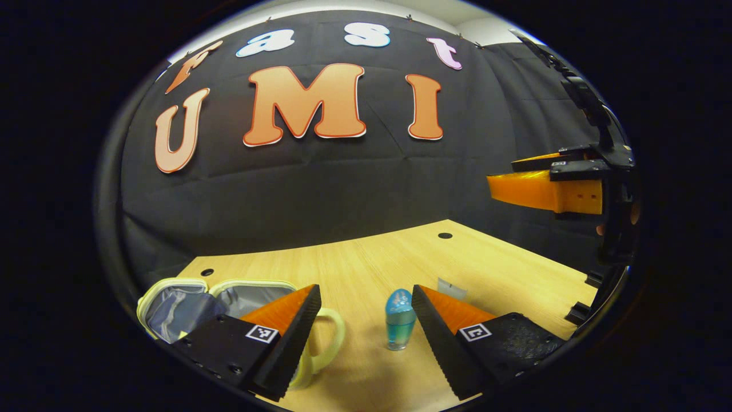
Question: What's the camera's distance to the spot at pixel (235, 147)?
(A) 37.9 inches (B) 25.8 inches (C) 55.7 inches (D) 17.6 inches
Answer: D

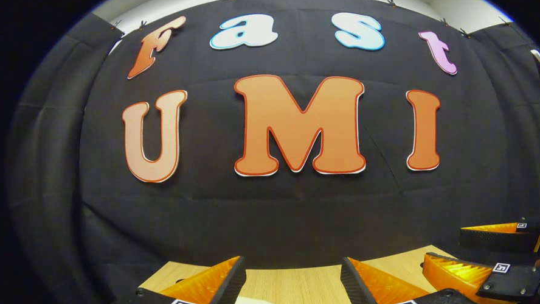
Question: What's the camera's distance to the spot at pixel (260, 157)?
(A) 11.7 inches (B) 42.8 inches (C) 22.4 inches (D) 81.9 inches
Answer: C

